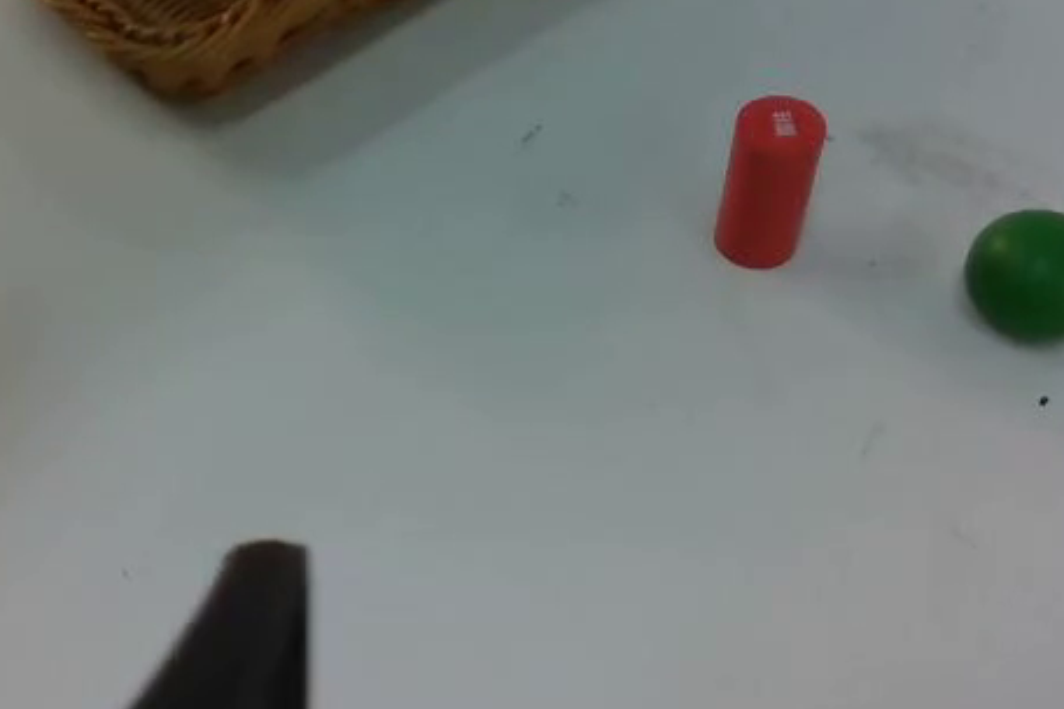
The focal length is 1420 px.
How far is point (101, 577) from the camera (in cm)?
44.3
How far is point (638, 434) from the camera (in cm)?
46.9
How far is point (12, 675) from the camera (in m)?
0.42
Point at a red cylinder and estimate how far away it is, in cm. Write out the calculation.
Position in the image: (780, 131)
Opposite edges: (728, 174), (811, 190)
Apparent size = sqrt((811 - 728)**2 + (190 - 174)**2) = 85 px
True size ~ 2.8 cm
Depth = focal length * true size / apparent size = 1420 * 2.8 / 85 = 46.8 cm
